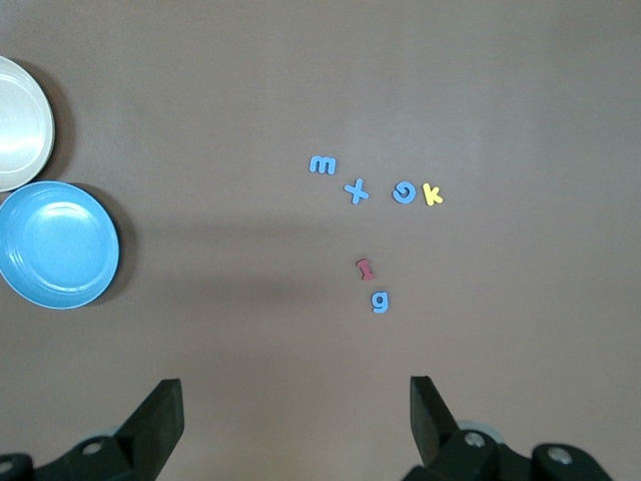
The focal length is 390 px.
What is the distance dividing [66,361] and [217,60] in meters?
0.545

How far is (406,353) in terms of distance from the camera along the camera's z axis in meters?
0.614

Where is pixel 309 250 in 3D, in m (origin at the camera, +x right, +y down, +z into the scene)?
(-0.020, 0.012, 0.596)

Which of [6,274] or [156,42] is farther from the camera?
[6,274]

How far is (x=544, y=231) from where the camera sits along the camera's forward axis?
1.895 feet

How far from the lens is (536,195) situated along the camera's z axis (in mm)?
571

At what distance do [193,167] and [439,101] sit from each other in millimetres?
376

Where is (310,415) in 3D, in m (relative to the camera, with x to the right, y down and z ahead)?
(-0.019, 0.285, 0.636)

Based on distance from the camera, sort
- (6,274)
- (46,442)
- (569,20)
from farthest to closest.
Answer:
1. (46,442)
2. (6,274)
3. (569,20)

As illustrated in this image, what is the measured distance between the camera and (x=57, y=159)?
593 mm

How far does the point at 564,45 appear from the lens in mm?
540

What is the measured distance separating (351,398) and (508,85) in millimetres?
532

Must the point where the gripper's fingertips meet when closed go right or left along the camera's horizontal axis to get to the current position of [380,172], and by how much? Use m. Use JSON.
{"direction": "right", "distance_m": 0.096}

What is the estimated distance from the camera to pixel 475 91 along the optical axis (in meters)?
0.553

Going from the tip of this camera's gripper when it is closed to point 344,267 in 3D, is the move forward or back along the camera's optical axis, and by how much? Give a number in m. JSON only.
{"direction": "forward", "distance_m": 0.434}

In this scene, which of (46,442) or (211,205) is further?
(46,442)

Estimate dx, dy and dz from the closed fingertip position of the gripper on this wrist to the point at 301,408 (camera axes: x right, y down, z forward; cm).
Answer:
(-2.3, 21.3, 47.1)

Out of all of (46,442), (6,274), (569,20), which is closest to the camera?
(569,20)

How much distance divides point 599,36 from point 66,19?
2.504 feet

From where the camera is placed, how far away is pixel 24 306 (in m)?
0.630

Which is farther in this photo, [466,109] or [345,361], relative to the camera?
[345,361]

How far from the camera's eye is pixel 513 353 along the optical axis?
607mm

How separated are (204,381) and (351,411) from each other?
0.245 m

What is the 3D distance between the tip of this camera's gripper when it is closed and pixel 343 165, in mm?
449

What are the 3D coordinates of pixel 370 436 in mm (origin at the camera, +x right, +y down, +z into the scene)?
(78, 321, 637)

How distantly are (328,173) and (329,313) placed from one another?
0.215m

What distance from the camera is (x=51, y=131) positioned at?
56.8 cm
